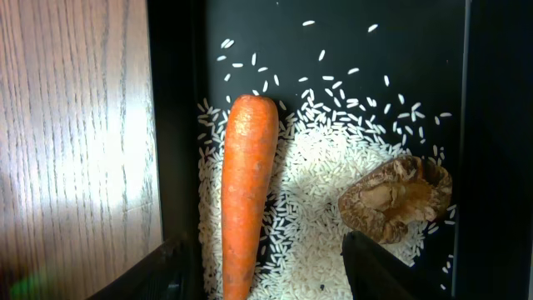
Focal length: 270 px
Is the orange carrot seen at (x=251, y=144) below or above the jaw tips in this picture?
above
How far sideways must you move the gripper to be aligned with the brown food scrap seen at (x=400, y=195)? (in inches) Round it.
3 inches to the right
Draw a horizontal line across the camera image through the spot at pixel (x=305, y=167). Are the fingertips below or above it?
below
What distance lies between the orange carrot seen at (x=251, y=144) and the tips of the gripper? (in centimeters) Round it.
6 centimeters
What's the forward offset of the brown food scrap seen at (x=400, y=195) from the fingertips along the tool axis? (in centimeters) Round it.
5 centimeters
